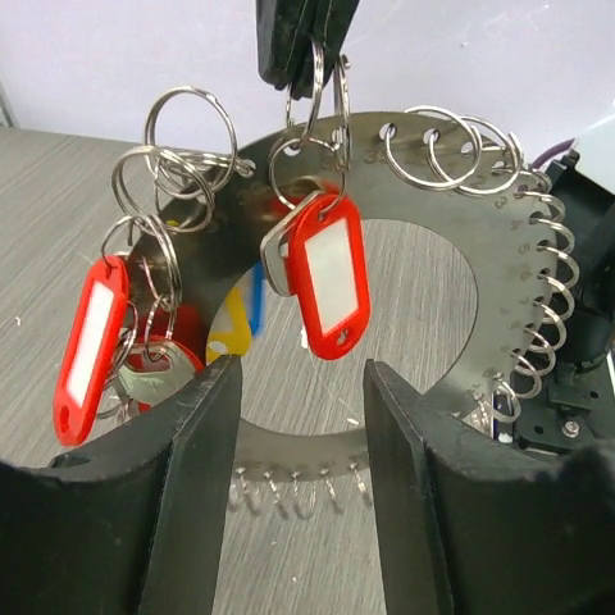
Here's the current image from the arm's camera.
Operator: Is the gripper's left side, from the camera's view, the side facing the red-tagged key at column 104, row 300?
Robot: yes
Operator: If the image were flipped only top to bottom, which side of the yellow tag at column 228, row 338 would the red-tagged key at column 104, row 300 be on, left or right?
Robot: left
